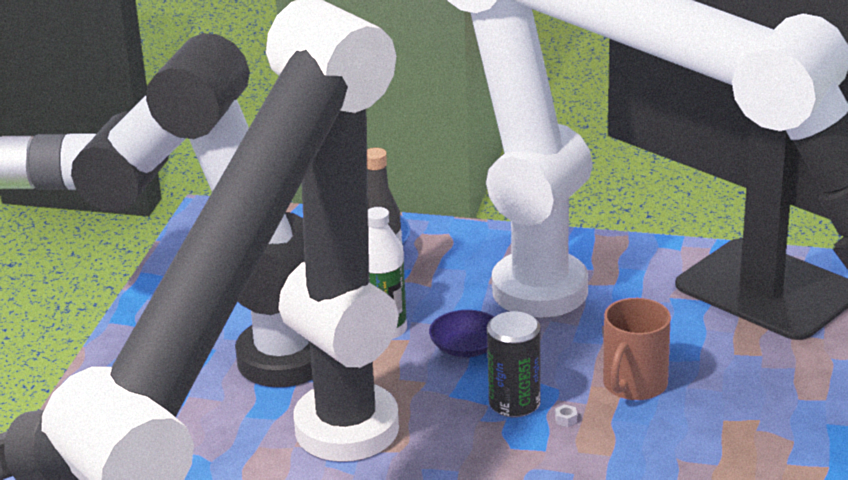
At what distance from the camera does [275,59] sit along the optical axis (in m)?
1.94

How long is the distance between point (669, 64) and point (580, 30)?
2.50m

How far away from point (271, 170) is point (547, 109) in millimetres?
603

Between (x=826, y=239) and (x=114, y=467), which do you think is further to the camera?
(x=826, y=239)

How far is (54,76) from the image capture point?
3.92 m

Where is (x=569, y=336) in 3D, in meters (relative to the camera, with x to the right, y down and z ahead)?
(0.196, 0.130, 2.355)

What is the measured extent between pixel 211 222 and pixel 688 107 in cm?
89.0

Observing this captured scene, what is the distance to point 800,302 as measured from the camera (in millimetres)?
2387

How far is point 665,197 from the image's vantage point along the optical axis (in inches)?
159.60

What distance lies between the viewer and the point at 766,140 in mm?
2290

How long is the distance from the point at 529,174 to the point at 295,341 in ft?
1.23

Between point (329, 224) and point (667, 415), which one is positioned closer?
point (329, 224)

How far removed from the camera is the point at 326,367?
210.1cm

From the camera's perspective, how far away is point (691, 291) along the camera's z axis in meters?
2.42

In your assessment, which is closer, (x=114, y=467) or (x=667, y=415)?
(x=114, y=467)

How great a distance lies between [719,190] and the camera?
4.07 metres

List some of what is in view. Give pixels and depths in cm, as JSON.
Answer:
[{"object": "can", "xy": [514, 364], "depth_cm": 215.8}, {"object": "nut", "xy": [566, 415], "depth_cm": 218.2}]

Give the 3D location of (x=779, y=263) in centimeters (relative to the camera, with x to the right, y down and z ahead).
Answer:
(48.3, 3.2, 237.3)
